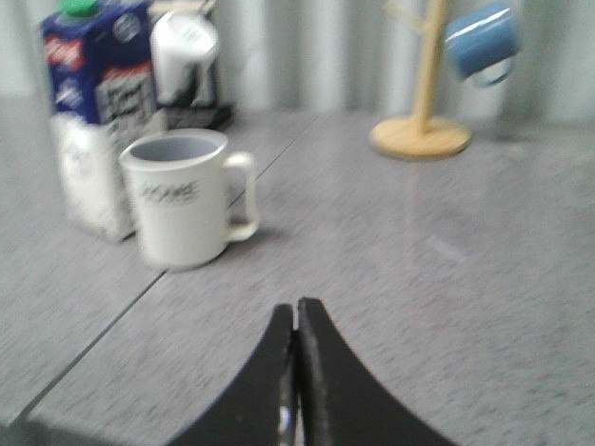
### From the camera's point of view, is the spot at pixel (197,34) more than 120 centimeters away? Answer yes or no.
No

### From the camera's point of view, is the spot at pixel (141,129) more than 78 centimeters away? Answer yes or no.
No

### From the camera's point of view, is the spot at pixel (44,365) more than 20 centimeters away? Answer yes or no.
Yes

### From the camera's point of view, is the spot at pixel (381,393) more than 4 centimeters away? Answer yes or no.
Yes

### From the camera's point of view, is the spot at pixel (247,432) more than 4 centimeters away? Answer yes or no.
Yes

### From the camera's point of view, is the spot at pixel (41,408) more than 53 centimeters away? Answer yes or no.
No

